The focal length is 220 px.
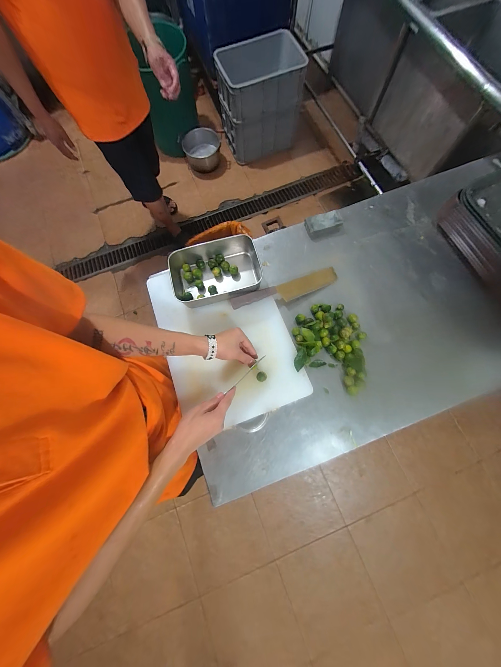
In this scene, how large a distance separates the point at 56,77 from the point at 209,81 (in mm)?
1554

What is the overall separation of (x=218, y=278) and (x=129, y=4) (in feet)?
2.955

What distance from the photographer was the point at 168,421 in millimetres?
472

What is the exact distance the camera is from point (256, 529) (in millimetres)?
1133

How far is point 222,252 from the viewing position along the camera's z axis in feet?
1.935

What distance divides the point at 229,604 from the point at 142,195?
8.081 ft

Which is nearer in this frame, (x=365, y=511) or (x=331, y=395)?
(x=331, y=395)

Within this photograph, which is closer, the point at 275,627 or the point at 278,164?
the point at 275,627

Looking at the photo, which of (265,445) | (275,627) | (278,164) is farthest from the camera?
(278,164)

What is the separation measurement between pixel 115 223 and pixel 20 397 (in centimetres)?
194.9

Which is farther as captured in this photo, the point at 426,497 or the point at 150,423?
the point at 426,497

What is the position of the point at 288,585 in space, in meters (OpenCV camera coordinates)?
(0.193, 1.285, 1.096)

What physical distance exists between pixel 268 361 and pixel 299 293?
0.203 m

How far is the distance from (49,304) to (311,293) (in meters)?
0.535

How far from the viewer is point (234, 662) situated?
1.012 m

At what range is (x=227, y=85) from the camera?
131.2cm

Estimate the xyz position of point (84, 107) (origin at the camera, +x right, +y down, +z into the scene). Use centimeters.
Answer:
(-65.7, -89.5, 85.3)

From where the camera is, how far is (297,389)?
1.663 feet

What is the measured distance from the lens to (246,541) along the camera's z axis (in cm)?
112.8

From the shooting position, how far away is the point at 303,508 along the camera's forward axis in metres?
1.163

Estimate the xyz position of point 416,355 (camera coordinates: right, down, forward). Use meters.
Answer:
(0.409, 0.055, 0.531)

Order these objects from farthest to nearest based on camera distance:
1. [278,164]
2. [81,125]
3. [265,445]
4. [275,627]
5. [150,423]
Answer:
[278,164] → [275,627] → [81,125] → [265,445] → [150,423]

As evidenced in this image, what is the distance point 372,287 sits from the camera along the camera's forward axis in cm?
59.5
